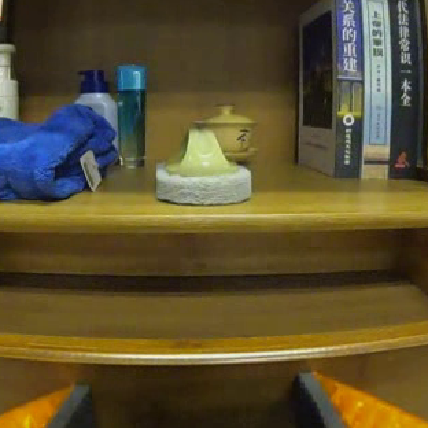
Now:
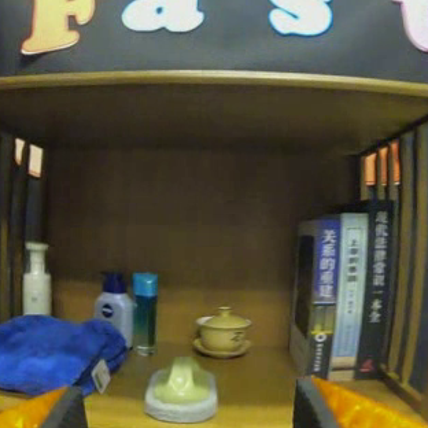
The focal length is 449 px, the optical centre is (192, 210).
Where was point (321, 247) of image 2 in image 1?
[340, 18]
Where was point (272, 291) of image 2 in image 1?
[274, 95]
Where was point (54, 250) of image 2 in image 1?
[21, 58]
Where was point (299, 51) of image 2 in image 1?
out of view
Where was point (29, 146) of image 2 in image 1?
out of view
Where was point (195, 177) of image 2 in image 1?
out of view
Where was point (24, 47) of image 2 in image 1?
out of view
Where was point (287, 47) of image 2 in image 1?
out of view
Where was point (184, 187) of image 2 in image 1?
out of view
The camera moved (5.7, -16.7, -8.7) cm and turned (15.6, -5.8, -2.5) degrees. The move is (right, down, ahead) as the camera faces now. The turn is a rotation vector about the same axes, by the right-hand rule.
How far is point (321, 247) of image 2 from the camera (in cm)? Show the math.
Same point in image 1: (340, 18)
Lens distortion: too large to triangulate
Depth by eye ~ 56.9 cm
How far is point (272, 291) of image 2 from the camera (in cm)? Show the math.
Same point in image 1: (274, 95)
Lens distortion: too large to triangulate
Depth by eye ~ 76.3 cm
